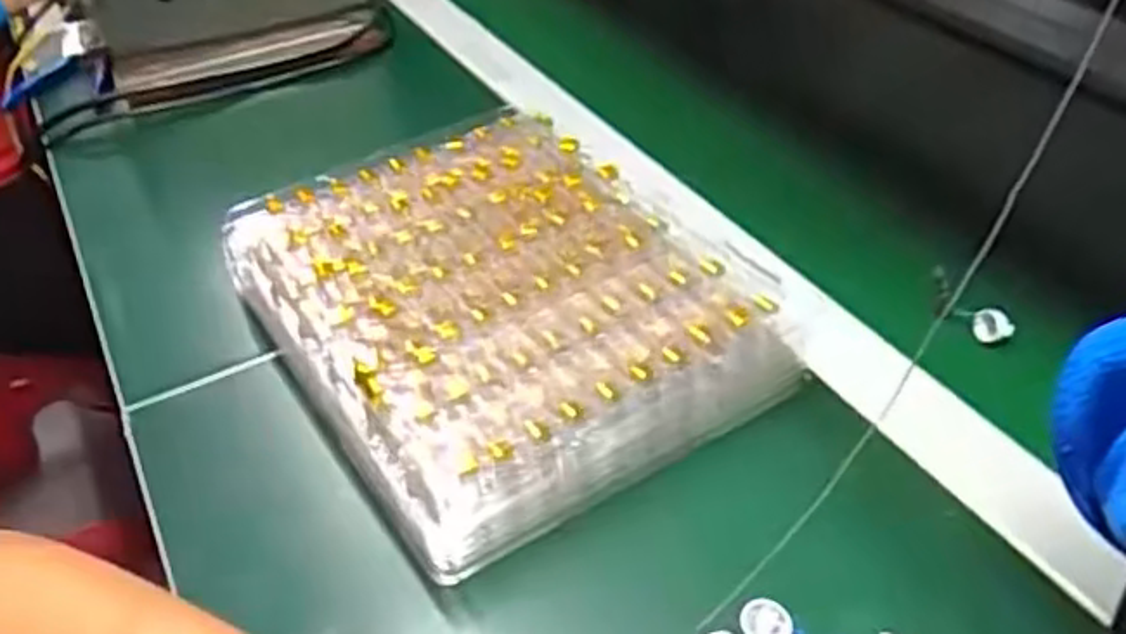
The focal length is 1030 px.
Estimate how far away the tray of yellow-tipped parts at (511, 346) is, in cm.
51.4
